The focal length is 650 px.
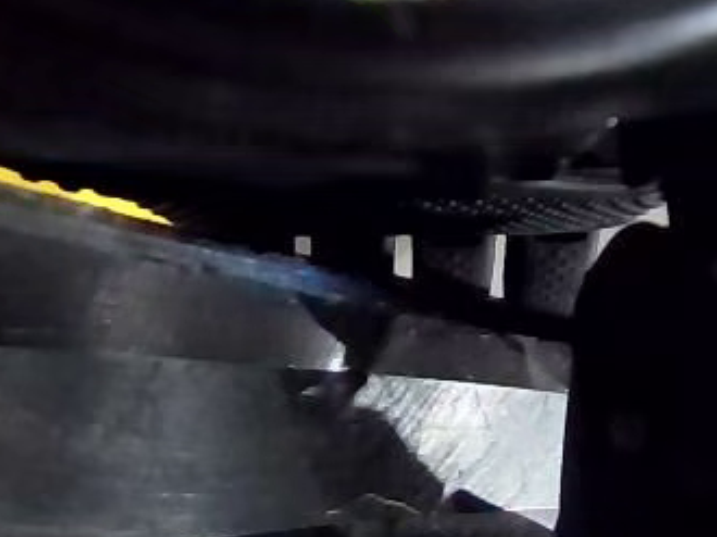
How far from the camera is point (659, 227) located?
0.07 m

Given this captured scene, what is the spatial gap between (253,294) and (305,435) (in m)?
0.02

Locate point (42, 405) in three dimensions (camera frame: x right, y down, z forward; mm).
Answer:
(-36, 16, 75)

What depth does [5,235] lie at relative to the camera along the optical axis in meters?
0.07

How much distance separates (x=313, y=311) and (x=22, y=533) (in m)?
0.04

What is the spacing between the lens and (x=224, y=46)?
5.4 cm

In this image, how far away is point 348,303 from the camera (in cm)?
8.4

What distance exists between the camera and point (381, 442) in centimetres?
8.9

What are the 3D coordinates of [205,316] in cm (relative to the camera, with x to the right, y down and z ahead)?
(-1.8, 0.6, 7.8)

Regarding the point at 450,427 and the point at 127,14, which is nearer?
the point at 127,14

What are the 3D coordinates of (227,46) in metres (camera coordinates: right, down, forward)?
(-0.010, -0.017, 0.054)

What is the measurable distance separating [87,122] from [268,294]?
0.03 metres

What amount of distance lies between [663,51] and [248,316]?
2.03 inches

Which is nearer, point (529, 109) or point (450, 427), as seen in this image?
point (529, 109)

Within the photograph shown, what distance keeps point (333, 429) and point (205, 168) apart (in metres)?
0.04

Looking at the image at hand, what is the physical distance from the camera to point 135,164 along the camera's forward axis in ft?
0.22

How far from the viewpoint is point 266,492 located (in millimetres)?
85

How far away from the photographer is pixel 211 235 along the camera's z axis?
8.2 centimetres

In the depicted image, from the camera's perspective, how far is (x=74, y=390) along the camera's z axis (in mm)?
76
